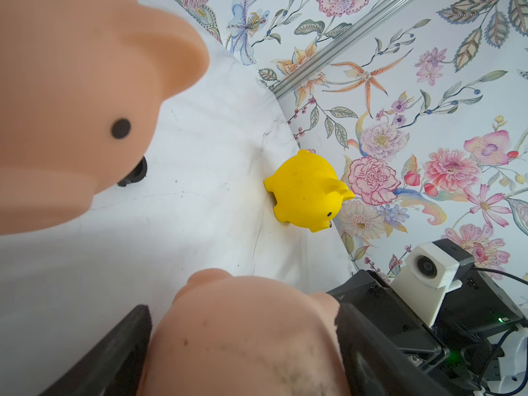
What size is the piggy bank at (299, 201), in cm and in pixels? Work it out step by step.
Actual size ≈ 10.8 cm
Edge pixels: (278, 220), (334, 170)
Size in the image = sqrt((334 - 278)^2 + (220 - 170)^2) = 75 px
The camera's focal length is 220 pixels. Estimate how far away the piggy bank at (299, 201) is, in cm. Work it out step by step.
Distance = focal length * actual size / size in the image = 220 * 10.8 / 75 = 31.7 cm
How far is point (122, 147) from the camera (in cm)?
7.7
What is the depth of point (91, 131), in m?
0.066
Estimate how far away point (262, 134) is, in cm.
46.9
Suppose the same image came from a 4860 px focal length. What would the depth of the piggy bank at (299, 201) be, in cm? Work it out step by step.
Distance = focal length * actual size / size in the image = 4860 * 10.8 / 75 = 699.8 cm
